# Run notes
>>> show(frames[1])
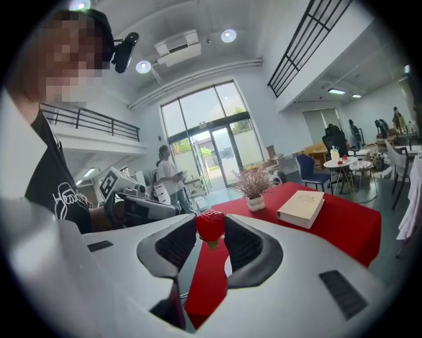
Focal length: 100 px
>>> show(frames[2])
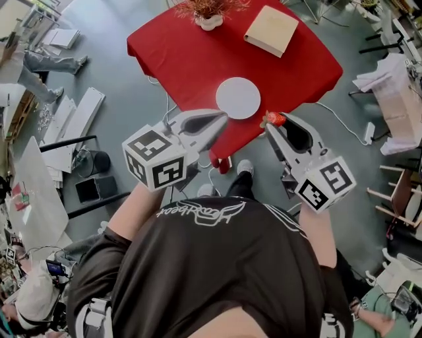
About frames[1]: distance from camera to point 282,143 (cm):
321
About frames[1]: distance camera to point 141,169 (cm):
393
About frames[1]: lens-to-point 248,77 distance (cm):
324
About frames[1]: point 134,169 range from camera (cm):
397
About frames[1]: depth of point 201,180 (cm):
379
